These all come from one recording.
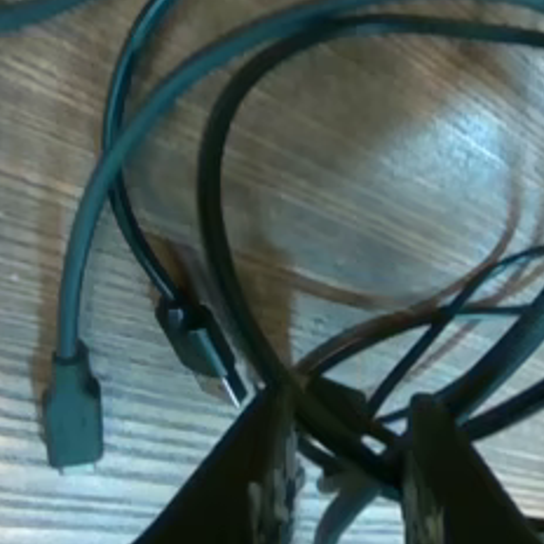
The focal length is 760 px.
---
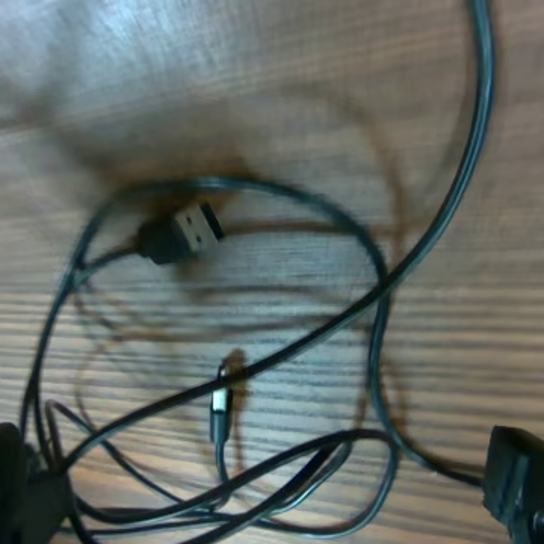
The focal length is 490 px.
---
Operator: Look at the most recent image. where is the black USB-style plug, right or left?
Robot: Left
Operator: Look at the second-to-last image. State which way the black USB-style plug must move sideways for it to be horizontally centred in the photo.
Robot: Right
